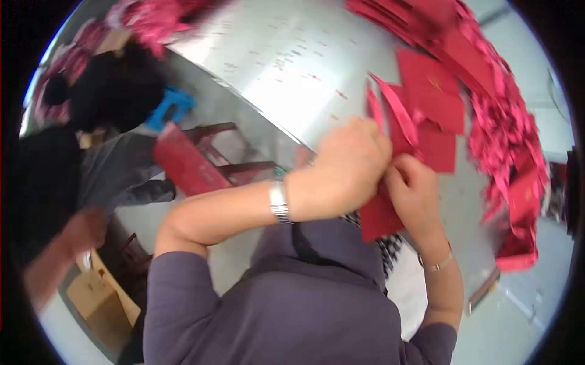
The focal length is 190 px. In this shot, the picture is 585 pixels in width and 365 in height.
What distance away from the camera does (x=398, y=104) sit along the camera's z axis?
214mm

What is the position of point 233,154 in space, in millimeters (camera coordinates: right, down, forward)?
(-324, -197, 921)

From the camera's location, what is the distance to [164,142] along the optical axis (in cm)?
51.9

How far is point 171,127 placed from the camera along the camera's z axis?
510 millimetres

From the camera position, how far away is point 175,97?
820mm

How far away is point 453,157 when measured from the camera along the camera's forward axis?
0.231 m

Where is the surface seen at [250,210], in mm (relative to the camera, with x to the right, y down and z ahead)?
(-48, 20, 196)

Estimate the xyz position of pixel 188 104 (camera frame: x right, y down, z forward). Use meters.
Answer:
(-0.619, -0.507, 0.867)

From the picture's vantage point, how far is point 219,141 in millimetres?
922

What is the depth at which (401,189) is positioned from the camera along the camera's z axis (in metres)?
0.197

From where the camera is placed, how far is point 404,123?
216 millimetres

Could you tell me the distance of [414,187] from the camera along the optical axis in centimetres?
18.9
